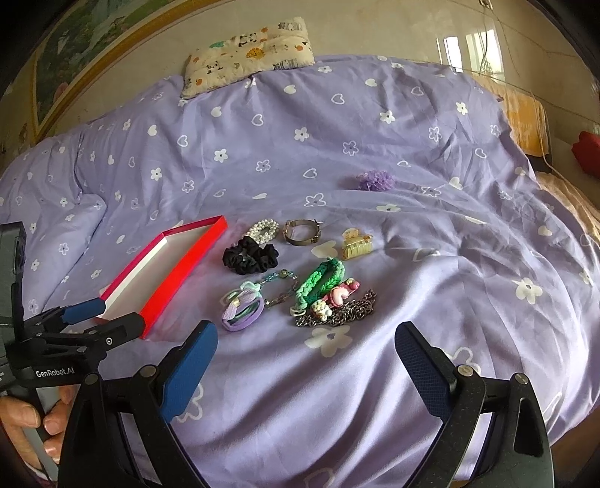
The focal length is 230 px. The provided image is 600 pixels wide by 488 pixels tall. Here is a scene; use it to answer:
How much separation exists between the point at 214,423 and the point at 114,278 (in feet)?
1.490

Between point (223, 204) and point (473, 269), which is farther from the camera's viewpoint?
point (223, 204)

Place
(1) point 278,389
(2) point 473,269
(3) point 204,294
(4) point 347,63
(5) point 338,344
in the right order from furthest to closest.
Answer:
(4) point 347,63 > (3) point 204,294 > (2) point 473,269 > (5) point 338,344 > (1) point 278,389

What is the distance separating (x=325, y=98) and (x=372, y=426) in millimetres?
687

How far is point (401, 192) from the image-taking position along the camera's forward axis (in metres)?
0.415

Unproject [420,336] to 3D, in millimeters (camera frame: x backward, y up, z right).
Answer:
(-89, -35, 51)

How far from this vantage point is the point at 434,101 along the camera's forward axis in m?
0.459

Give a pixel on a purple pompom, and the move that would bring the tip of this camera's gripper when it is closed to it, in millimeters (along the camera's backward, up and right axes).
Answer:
[375,181], offset (-293, 186, 138)

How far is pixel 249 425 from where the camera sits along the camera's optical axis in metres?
0.139

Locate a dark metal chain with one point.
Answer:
[353,312]

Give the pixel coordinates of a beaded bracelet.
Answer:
(281,280)

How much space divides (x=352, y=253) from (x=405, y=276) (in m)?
0.080

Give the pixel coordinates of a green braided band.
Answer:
[321, 283]

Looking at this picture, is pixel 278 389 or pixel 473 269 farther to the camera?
pixel 473 269

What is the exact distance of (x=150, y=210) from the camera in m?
0.610

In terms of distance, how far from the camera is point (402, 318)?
0.620 feet

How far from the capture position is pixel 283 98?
54.9 cm

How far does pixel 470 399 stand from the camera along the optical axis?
1.93 inches

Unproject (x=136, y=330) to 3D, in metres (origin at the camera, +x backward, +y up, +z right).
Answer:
(-0.132, -0.054, -0.125)

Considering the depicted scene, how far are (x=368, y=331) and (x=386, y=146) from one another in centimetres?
52.6

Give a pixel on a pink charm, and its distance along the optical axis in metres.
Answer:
[339, 295], 0.229 metres

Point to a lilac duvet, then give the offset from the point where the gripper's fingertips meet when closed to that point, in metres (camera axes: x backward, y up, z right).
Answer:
(375,150), offset (-0.416, 0.319, 0.187)

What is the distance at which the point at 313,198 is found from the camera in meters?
0.447
